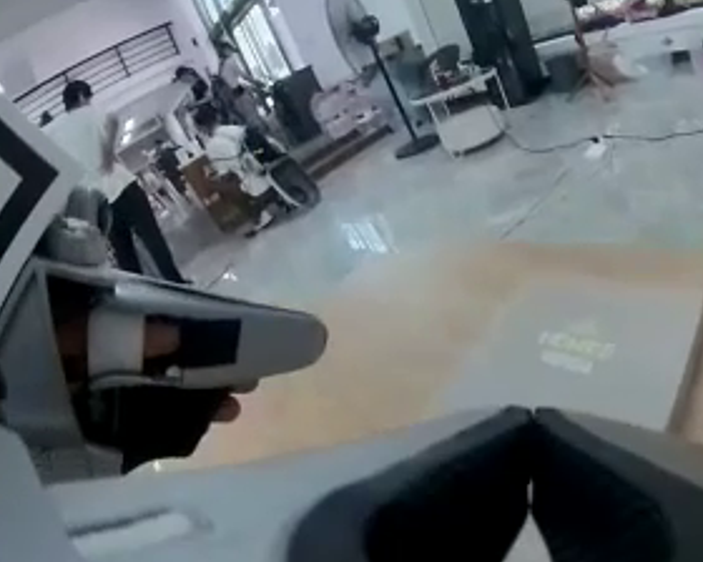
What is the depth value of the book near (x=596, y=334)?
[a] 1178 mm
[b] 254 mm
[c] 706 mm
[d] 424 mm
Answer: b
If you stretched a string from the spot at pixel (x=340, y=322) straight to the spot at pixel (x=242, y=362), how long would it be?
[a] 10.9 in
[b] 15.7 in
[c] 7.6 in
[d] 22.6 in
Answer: b
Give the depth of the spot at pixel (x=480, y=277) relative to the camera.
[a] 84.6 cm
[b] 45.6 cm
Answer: b
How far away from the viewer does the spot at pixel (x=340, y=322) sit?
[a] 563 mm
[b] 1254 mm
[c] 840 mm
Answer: a
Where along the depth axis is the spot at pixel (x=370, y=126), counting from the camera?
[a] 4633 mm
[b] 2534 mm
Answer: a
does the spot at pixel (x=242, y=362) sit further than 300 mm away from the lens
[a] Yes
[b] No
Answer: b
